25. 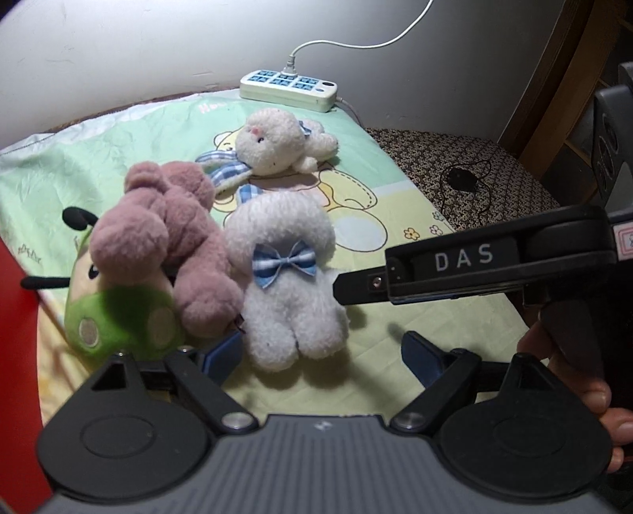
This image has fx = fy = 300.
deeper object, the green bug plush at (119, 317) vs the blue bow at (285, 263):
blue bow
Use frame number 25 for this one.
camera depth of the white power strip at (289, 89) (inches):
16.9
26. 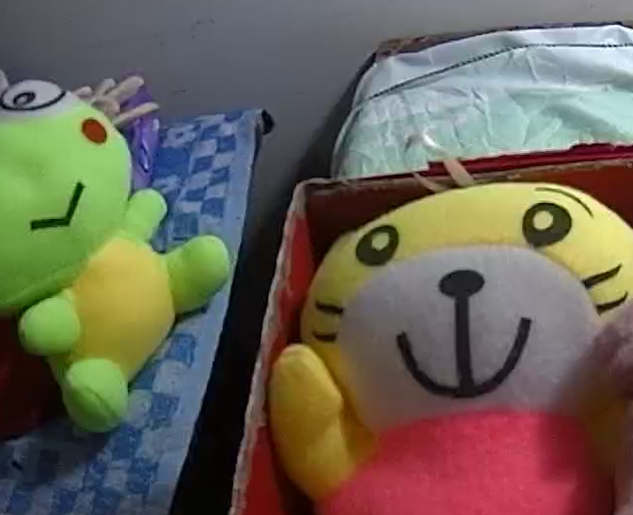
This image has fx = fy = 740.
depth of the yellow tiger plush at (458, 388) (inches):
7.9
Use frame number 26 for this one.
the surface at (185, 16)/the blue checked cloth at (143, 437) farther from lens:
surface at (185, 16)
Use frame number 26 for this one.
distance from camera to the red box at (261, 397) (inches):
8.5
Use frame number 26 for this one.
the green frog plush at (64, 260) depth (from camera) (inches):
15.2
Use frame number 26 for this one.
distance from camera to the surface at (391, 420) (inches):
8.3
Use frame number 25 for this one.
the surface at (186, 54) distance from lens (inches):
15.4
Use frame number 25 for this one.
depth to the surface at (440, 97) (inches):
29.7
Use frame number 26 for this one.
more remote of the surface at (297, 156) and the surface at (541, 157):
surface at (297, 156)
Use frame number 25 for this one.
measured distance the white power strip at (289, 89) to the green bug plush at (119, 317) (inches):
17.5
